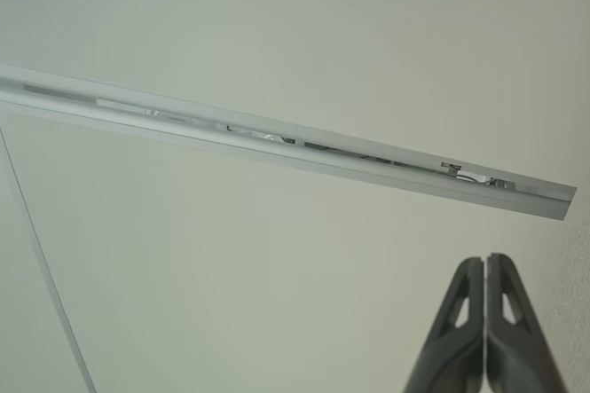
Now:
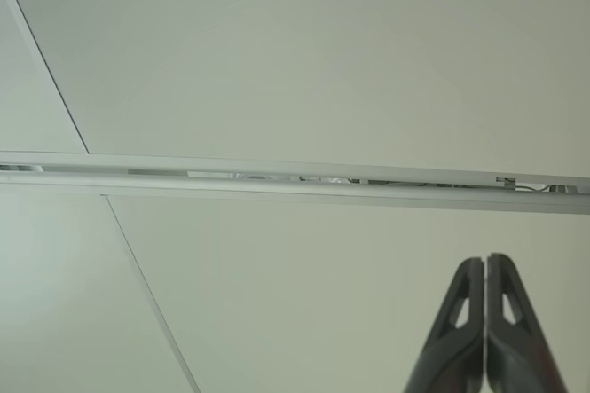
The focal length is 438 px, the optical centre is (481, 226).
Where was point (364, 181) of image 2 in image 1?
[299, 142]
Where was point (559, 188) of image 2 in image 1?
[499, 183]
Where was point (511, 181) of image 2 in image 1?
[456, 168]
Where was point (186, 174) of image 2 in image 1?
[95, 102]
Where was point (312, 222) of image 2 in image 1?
[235, 178]
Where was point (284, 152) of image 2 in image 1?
[214, 96]
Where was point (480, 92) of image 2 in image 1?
[437, 72]
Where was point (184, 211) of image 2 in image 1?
[85, 144]
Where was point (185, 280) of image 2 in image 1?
[77, 222]
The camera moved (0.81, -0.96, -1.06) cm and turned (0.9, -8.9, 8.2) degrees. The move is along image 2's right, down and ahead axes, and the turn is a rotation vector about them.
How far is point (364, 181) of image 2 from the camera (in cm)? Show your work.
Same point in image 1: (299, 142)
Lens distortion: small
Without the rotation = (299, 142) rotated by (-0.9, 8.9, -8.2) degrees = (366, 174)
Disparity in y = 174 - 181 = -7 px, too small to triangulate
Depth ≈ 81.1 cm
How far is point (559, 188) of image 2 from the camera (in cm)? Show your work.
Same point in image 1: (499, 183)
Lens distortion: small
Without the rotation = (499, 183) rotated by (-0.9, 8.9, -8.2) degrees = (562, 182)
Disparity in y = 182 - 188 = -6 px, too small to triangulate
Depth ≈ 81.0 cm
